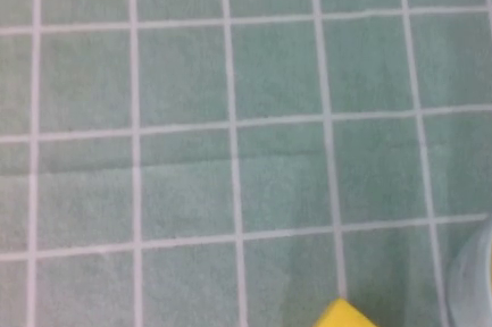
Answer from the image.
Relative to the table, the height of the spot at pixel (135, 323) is 0.0 cm.
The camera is 29.3 cm above the table.
